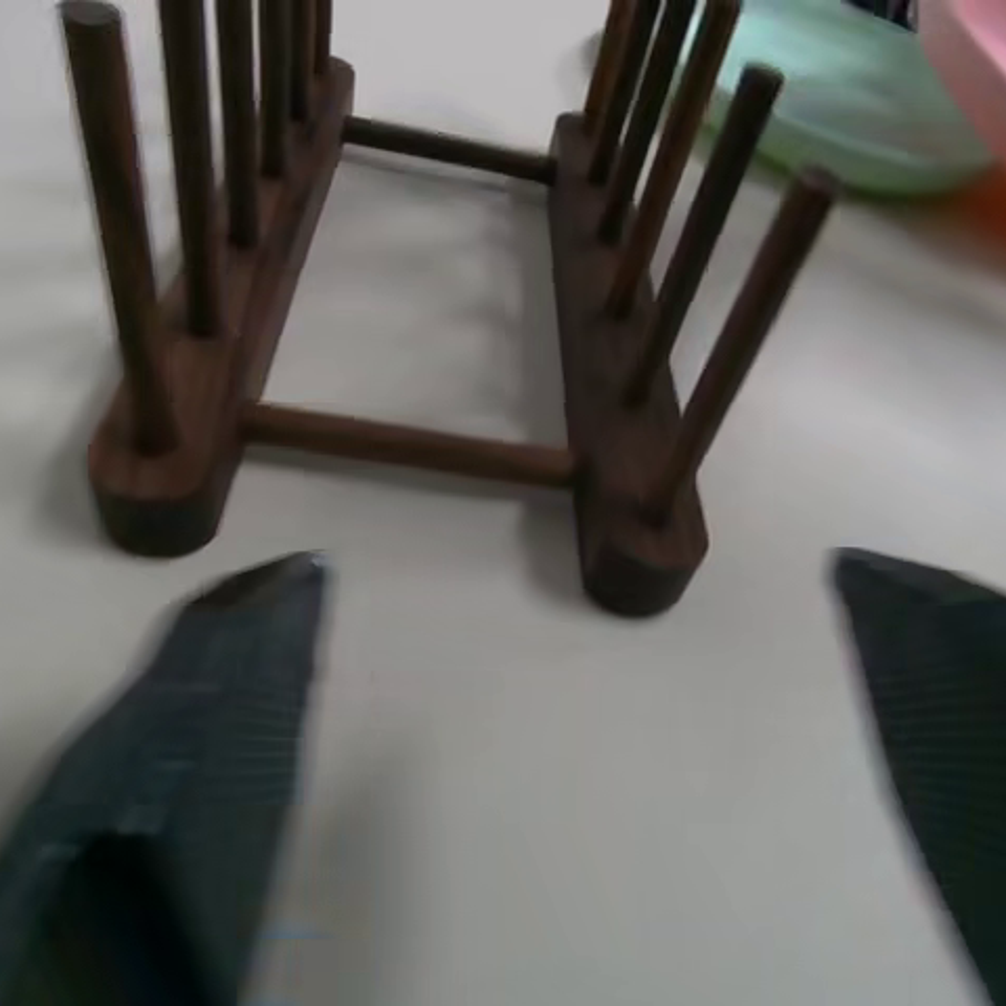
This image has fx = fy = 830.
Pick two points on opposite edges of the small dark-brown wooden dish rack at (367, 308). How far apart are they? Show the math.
True size ≈ 10.9 cm
Edges: (114, 308), (778, 308)
Size in the image = 778 − 114 = 664 px
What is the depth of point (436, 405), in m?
0.205
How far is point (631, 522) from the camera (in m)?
0.168
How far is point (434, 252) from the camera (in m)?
0.252
